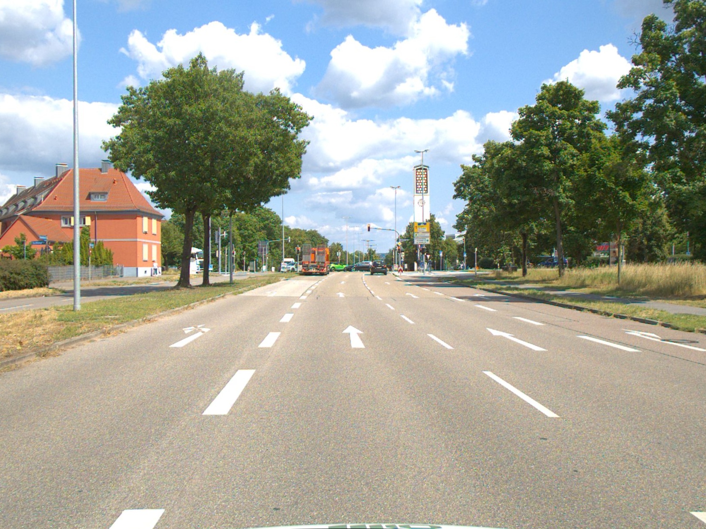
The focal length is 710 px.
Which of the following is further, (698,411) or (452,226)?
(452,226)

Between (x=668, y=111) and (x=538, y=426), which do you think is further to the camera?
(x=668, y=111)

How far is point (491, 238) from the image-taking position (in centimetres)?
7157

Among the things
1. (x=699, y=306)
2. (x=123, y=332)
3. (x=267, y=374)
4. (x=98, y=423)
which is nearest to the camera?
(x=98, y=423)

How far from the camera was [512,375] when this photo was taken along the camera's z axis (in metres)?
10.1

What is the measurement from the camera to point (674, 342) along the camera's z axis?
1492cm

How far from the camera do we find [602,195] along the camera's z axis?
38.7m

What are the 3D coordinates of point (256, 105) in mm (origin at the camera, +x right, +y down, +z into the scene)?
(-5079, -7975, 37377)

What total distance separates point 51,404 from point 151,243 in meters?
70.2

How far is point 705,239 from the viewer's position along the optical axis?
183 feet

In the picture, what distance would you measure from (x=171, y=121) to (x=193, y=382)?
26677 millimetres

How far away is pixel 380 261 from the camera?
7732 centimetres

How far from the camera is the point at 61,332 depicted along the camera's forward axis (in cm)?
1398

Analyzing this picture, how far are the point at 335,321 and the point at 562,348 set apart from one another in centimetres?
715

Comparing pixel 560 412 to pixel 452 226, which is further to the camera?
pixel 452 226

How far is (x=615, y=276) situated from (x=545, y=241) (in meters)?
33.6

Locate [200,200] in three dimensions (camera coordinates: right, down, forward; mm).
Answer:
(-7947, -3168, 37011)

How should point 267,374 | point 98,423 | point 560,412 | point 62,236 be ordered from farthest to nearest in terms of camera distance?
point 62,236 → point 267,374 → point 560,412 → point 98,423

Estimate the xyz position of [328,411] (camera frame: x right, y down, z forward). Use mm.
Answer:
(-260, 1452, 7408)

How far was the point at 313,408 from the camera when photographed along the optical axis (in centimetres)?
748

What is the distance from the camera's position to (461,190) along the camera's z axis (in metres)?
58.6

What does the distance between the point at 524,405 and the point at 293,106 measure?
30789 mm

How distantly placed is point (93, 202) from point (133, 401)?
225ft
